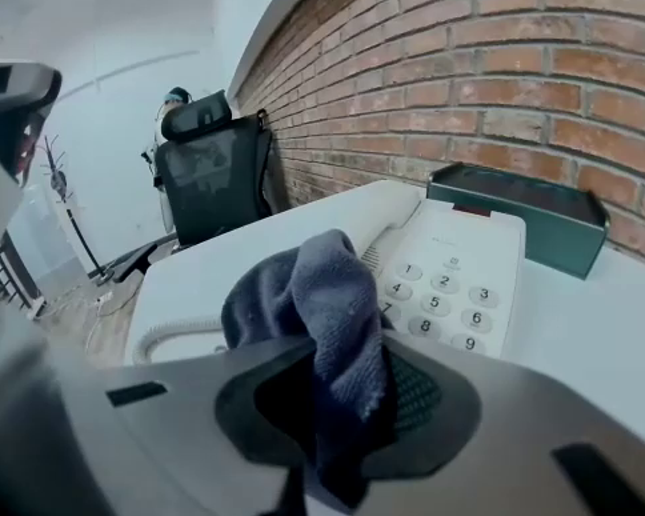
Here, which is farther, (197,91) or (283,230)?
(197,91)

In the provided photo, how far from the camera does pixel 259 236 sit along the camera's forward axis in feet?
1.173

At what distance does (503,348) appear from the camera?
87 mm

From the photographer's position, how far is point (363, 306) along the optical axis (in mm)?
85

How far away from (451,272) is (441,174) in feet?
0.696

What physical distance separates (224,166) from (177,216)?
0.340m

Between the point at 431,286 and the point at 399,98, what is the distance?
478mm

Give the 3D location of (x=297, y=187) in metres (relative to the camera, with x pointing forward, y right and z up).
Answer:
(1.189, -0.158, 0.429)

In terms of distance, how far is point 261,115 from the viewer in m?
1.217

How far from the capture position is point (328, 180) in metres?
0.830

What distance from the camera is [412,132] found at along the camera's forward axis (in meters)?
0.388

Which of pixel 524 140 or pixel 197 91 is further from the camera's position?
pixel 197 91

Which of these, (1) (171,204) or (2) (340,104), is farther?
(1) (171,204)

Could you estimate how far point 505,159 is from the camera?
241mm

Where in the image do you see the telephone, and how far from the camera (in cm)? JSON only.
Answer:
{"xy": [455, 278], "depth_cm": 12.8}

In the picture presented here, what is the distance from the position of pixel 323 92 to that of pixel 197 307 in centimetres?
77.4

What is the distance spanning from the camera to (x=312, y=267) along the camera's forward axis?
0.094 metres

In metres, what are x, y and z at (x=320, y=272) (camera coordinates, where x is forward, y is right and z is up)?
(0.092, -0.001, -0.007)
